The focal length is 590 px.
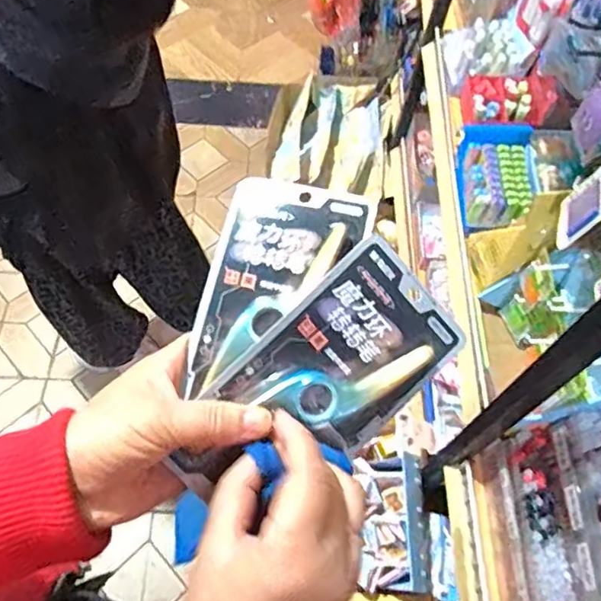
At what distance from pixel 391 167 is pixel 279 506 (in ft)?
4.28

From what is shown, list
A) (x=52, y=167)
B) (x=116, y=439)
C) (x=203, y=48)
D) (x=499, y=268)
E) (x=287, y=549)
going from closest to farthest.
(x=287, y=549) < (x=116, y=439) < (x=52, y=167) < (x=499, y=268) < (x=203, y=48)

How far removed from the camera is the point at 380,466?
109.0 centimetres

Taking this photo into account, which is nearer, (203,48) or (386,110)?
(386,110)

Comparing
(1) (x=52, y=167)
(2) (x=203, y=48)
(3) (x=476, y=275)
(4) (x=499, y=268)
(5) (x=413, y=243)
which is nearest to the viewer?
(1) (x=52, y=167)

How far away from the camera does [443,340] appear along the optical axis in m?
0.35

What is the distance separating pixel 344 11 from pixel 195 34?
507 millimetres

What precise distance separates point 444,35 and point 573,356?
0.85 meters

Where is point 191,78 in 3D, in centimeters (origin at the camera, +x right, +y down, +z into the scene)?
(-36.8, -75.3, 195.6)

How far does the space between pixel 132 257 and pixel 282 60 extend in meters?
1.25

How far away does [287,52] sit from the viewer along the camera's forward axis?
1986 millimetres

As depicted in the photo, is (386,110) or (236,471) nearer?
(236,471)

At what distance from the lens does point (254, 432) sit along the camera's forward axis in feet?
1.01

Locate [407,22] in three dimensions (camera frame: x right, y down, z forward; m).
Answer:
(0.285, -0.737, 1.537)

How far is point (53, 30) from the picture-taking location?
613 mm

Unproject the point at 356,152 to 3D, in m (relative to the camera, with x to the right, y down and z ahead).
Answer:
(0.157, -0.412, 1.622)

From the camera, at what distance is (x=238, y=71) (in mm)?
1999

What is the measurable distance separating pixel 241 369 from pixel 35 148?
0.54 metres

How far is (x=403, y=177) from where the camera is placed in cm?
144.3

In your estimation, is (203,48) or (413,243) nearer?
(413,243)

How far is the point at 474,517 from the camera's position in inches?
35.25

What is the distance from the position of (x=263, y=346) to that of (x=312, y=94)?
1.44 metres

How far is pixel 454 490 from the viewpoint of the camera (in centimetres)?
91.5
